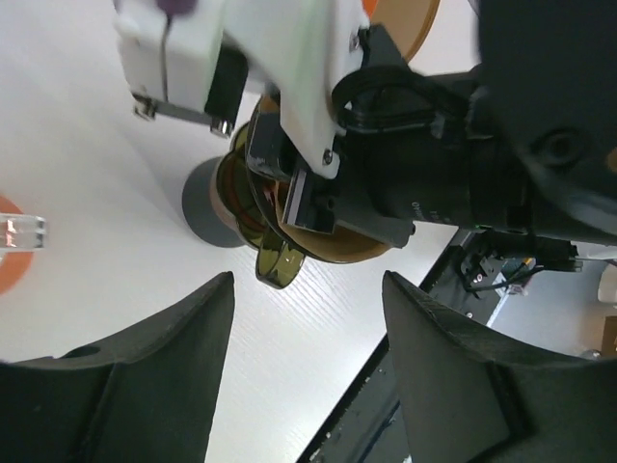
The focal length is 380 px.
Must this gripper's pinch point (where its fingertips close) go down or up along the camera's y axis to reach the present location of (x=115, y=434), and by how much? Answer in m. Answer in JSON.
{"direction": "down", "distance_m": 0.016}

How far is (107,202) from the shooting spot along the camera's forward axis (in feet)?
1.077

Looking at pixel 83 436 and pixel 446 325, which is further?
pixel 446 325

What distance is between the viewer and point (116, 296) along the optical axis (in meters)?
0.328

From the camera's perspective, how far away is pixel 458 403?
0.073 meters

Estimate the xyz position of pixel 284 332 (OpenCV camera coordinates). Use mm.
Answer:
(-29, 105, 406)

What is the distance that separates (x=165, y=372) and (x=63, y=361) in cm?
1.9

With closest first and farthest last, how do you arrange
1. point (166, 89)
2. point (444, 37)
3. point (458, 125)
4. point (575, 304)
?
point (166, 89)
point (458, 125)
point (444, 37)
point (575, 304)

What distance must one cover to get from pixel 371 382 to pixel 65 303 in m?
0.335

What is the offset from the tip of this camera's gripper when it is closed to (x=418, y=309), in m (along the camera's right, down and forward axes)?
(0.031, 0.002, -0.048)

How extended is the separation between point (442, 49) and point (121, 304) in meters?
0.537

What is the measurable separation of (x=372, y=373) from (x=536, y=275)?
1.198ft

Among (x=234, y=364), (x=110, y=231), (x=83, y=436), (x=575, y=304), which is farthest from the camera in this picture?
(x=575, y=304)

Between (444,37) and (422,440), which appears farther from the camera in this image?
(444,37)

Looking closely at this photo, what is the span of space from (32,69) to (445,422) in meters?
0.385

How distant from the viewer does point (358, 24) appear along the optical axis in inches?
5.14

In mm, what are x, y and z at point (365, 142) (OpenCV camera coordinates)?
(20, -34, 139)

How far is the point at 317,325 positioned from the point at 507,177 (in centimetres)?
33.8

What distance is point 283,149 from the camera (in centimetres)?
13.1

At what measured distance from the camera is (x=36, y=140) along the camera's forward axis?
12.02 inches

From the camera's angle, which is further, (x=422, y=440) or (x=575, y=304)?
(x=575, y=304)

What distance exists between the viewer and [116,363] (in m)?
0.062

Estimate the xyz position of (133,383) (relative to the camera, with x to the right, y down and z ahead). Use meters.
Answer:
(-0.031, 0.026, 0.065)

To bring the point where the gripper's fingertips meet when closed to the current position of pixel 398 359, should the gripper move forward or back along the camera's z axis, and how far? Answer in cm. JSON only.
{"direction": "back", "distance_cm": 2.8}

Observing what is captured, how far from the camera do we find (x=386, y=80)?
121 mm

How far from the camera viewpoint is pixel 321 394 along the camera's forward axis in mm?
423

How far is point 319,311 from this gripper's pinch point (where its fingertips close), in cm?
28.6
